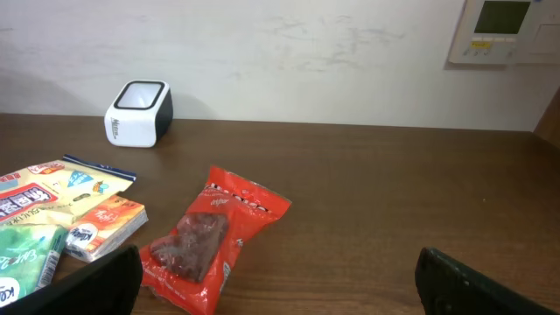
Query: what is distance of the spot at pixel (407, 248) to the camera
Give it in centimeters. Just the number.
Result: 32.1
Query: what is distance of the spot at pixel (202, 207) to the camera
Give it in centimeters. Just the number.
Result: 31.4
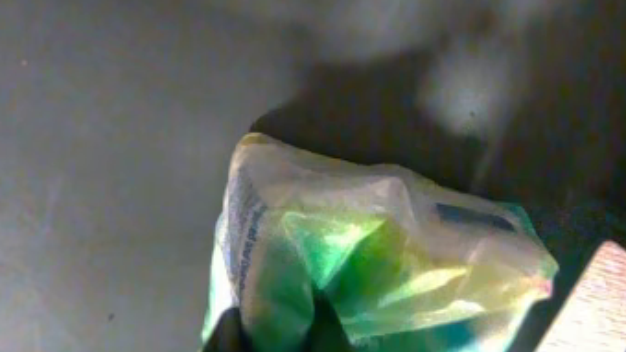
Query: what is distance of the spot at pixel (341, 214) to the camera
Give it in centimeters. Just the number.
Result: 8.8
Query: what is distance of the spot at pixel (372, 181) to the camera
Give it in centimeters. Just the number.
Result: 9.4
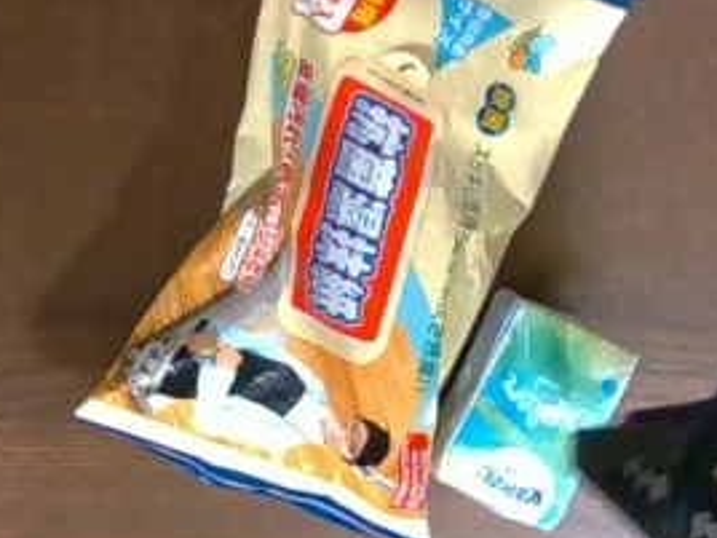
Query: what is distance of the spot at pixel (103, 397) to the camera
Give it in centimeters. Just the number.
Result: 28.6
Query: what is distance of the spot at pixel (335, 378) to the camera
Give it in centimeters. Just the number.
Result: 29.3
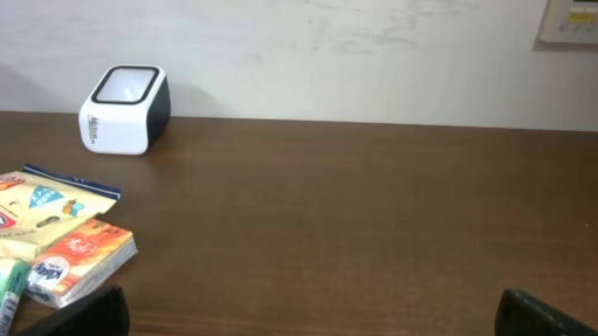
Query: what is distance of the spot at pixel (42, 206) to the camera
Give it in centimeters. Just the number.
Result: 37.3
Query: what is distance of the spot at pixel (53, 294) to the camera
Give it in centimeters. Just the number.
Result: 28.0
